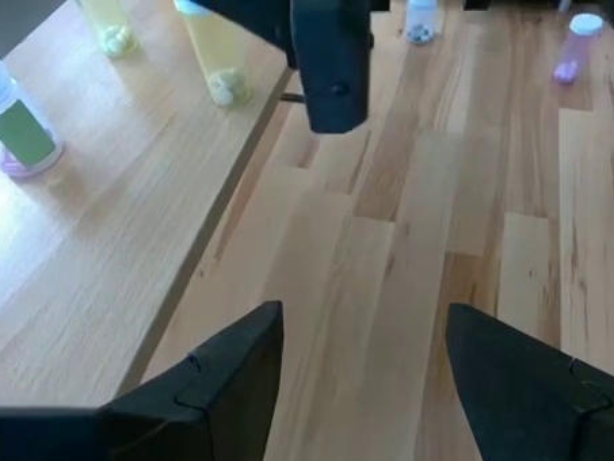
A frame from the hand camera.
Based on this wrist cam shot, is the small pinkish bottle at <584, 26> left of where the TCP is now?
no
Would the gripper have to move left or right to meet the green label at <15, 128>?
I'd say left.
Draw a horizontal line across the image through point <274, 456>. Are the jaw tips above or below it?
In the image, the jaw tips are above point <274, 456>.
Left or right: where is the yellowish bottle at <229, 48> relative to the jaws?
Should be left.
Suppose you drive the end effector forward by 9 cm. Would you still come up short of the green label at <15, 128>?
yes
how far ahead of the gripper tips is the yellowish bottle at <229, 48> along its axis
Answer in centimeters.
The yellowish bottle at <229, 48>: 17.2 cm.
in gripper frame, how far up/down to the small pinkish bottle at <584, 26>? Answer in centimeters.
It's 11.2 cm up.
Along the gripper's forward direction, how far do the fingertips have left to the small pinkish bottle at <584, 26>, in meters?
Roughly 0.359 m ahead of the tips.
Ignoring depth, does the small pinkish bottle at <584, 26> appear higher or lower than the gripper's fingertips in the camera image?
The small pinkish bottle at <584, 26> is higher in the camera image.
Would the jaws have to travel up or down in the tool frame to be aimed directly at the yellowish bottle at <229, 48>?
It's up.
